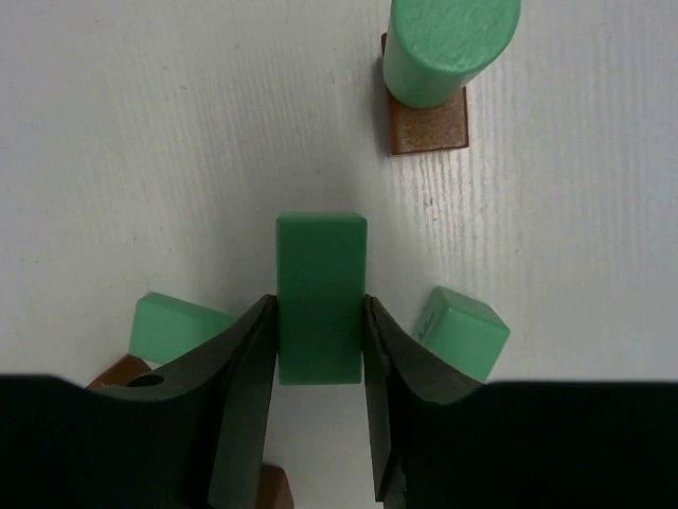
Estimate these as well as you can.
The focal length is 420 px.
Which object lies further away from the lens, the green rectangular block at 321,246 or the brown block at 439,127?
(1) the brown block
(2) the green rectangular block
1
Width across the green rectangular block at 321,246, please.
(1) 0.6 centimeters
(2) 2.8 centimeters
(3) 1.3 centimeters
2
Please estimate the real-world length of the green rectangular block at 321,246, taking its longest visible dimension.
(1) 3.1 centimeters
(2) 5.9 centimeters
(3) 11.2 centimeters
2
